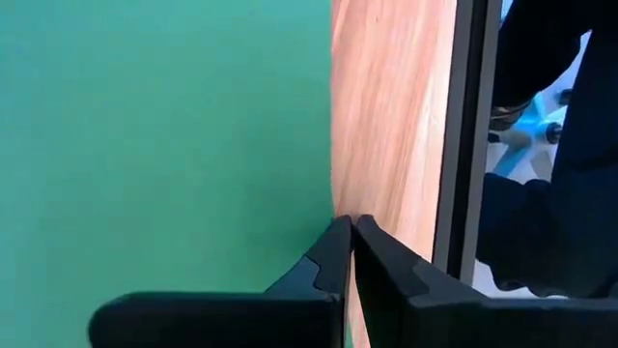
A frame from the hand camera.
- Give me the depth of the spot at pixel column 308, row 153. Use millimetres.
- 103 mm
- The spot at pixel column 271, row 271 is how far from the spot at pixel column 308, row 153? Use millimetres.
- 42 mm
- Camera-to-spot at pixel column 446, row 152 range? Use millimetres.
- 113 mm
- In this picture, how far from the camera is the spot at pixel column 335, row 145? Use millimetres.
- 104 mm
